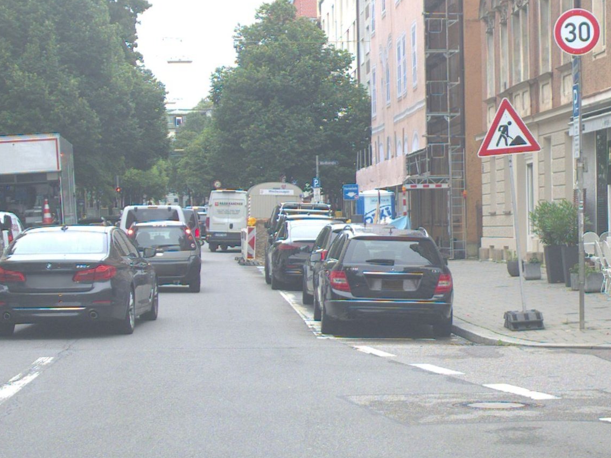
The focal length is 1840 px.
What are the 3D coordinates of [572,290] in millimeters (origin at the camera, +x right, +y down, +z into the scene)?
(4860, 1109, 33498)

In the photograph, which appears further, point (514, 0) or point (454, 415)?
point (514, 0)

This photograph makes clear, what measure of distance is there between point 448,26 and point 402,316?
147 feet

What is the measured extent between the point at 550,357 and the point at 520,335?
3129 mm

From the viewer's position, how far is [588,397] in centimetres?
1558

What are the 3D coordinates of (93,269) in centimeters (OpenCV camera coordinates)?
(-269, 51, 2343)

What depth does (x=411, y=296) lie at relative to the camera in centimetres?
2392

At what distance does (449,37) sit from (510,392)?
5216 cm

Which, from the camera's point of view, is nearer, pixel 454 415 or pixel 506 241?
pixel 454 415

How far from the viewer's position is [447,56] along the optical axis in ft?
201

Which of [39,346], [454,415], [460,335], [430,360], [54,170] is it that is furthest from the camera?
[54,170]

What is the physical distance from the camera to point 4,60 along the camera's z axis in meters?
68.7

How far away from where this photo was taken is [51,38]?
226 feet

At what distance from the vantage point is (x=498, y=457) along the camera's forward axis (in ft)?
39.1

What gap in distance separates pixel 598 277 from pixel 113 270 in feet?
40.4

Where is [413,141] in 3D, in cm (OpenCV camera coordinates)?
(403, -324, 6904)

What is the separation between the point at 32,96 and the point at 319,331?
1755 inches

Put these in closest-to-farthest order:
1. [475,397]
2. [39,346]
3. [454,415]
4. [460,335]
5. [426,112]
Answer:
[454,415], [475,397], [39,346], [460,335], [426,112]

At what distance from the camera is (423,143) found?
212 feet

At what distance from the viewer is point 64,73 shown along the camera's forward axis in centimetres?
6814

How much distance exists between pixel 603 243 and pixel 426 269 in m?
14.2

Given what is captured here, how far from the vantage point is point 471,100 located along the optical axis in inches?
2476
